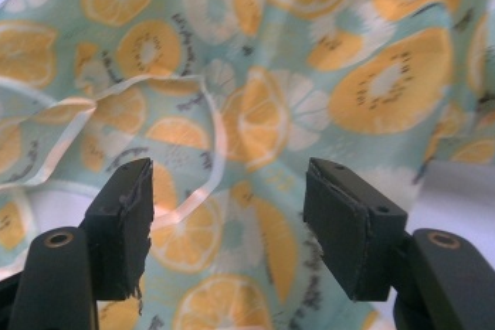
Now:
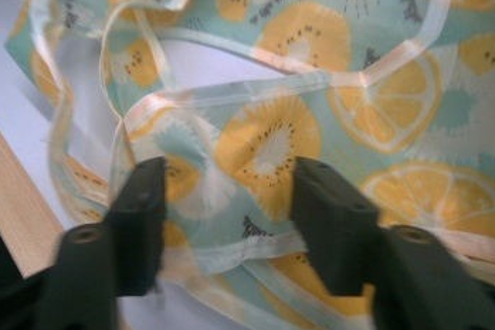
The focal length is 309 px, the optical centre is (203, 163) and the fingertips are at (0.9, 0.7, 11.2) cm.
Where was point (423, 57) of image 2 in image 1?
[207, 201]
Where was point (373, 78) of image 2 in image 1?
[182, 216]
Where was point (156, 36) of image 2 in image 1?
[26, 194]
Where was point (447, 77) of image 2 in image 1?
[224, 213]
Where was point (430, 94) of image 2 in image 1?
[216, 225]
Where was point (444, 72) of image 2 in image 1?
[222, 210]
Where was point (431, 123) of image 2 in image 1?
[221, 246]
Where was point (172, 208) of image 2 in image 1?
out of view
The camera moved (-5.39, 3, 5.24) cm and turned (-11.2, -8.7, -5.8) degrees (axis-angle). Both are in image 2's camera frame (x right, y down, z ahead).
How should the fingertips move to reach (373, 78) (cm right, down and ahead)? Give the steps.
Match in image 1: (182, 216)
Lens distortion: small
Corrected for the turn = (182, 216) rotated by (11.2, 8.7, 5.8) degrees = (227, 155)
Shift in x = 227 - 373 = -146 px
Pixels from centre = 227 - 203 = 24 px
Depth = (focal length * move right - pixels from centre * move ahead) / shift = (309 * (-5.39) - 24 * 5.24) / (-146) = (-1665.51 - 125.76) / (-146) = -1791.27 / (-146) = 12.3 cm
Right of the camera = (x - centre x) * depth / focal length = (373 - 203) * 12.3 / 309 = 6.8 cm
Down from the camera = (y - centre y) * depth / focal length = (78 - 163) * 12.3 / 309 = -3.4 cm
Offset = (right, down, depth) - fingertips = (6.8, -3.4, 12.3) - (0.9, 0.7, 11.2) = (5.9, -4.1, 1.1) cm
Between the fingers? no
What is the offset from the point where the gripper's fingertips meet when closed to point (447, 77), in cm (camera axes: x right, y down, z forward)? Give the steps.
Match in image 1: (224, 213)
Lens distortion: small
Corrected for the turn = (224, 213) rotated by (11.2, 8.7, 5.8) degrees = (269, 157)
Shift in x = 269 - 447 = -178 px
Pixels from centre = 269 - 203 = 66 px
Depth = (focal length * move right - pixels from centre * move ahead) / shift = (309 * (-5.39) - 66 * 5.24) / (-178) = (-1665.51 - 345.84) / (-178) = -2011.35 / (-178) = 11.3 cm
Right of the camera = (x - centre x) * depth / focal length = (447 - 203) * 11.3 / 309 = 8.9 cm
Down from the camera = (y - centre y) * depth / focal length = (77 - 163) * 11.3 / 309 = -3.1 cm
Offset = (right, down, depth) - fingertips = (8.9, -3.1, 11.3) - (0.9, 0.7, 11.2) = (8.0, -3.8, 0.1) cm
Between the fingers? no
